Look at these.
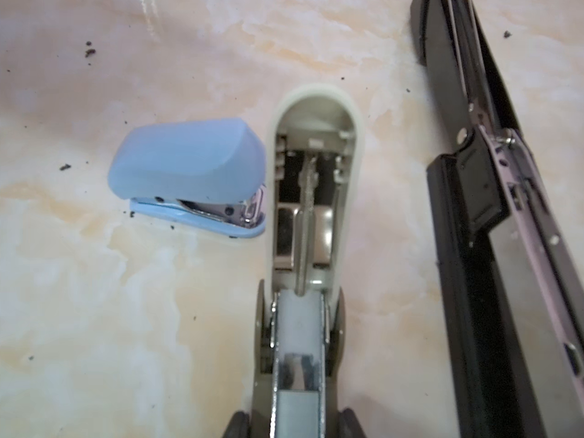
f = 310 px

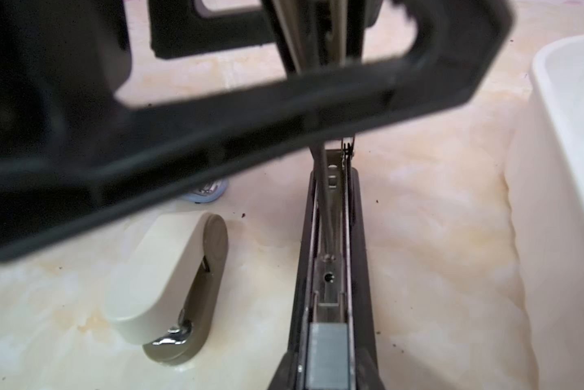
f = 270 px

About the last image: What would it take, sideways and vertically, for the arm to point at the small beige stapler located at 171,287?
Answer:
left by 5.7 centimeters, up by 1.6 centimeters
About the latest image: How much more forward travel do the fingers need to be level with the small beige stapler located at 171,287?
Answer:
~2.0 centimeters
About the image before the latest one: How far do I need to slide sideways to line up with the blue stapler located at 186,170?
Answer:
left by 3.2 centimeters
